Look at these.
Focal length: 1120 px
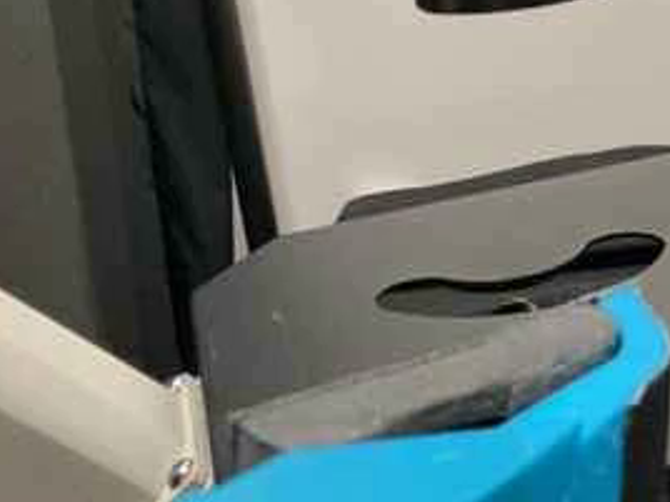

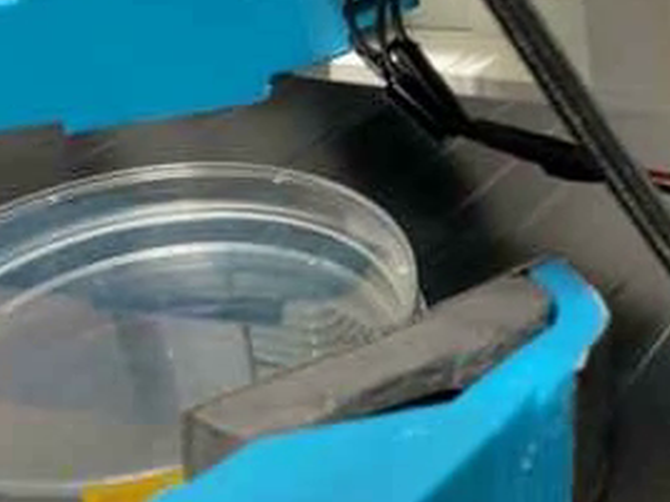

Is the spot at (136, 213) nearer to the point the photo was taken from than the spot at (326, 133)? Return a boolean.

True

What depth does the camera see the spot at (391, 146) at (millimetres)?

Approximately 283 millimeters.

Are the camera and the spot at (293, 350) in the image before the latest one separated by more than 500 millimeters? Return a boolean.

False

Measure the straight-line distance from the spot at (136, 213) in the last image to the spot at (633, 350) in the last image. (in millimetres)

It's about 99 millimeters.

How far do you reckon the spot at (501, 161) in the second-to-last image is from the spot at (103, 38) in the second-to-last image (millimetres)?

Approximately 331 millimeters.

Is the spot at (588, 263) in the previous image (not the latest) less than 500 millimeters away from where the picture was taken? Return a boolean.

True

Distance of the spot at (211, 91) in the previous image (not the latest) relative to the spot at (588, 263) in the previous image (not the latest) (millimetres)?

~679 millimeters

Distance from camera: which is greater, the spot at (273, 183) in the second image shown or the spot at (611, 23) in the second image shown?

Farther: the spot at (273, 183) in the second image shown

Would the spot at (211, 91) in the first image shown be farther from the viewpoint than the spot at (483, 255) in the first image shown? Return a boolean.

True

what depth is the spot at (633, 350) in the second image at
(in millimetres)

Looks like 204 millimeters.

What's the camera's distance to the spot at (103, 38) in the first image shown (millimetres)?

Somewhere near 874 millimeters.

